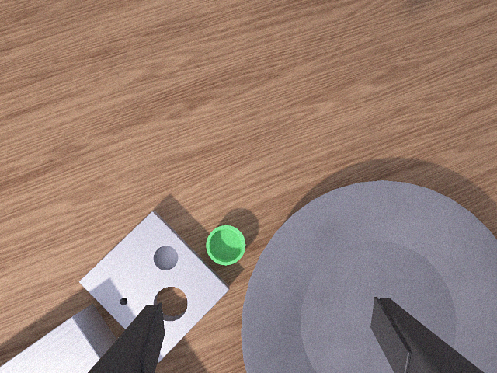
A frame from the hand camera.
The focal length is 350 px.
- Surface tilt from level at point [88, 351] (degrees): 1
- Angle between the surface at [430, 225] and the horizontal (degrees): 21
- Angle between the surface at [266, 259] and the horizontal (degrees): 19
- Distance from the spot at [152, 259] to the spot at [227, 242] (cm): 6
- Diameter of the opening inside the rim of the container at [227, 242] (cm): 3
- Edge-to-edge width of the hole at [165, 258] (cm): 2
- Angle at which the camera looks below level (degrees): 83
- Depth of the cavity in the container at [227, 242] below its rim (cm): 1
